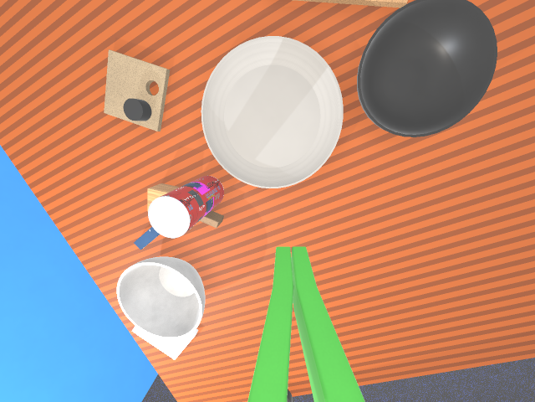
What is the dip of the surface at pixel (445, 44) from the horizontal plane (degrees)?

about 48°

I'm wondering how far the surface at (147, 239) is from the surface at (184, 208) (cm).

about 20.9 centimetres

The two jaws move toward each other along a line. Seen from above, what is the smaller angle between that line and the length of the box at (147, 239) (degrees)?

about 38°

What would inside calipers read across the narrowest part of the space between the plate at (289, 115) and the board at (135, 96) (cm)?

about 6.7 centimetres

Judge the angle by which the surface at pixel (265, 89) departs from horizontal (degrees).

about 0°

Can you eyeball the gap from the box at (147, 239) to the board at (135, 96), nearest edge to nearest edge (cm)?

about 16.2 centimetres

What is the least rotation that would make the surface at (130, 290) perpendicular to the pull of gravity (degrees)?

about 71°

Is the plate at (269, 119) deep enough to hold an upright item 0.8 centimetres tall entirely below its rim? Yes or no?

yes

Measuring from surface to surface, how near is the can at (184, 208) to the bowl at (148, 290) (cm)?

about 9.2 centimetres

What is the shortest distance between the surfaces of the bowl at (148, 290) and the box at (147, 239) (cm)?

about 2.8 centimetres

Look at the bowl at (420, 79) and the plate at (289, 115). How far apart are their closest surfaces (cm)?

about 2.3 centimetres

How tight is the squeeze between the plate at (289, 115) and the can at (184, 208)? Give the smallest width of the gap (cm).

about 2.6 centimetres

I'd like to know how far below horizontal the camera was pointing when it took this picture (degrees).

about 71°

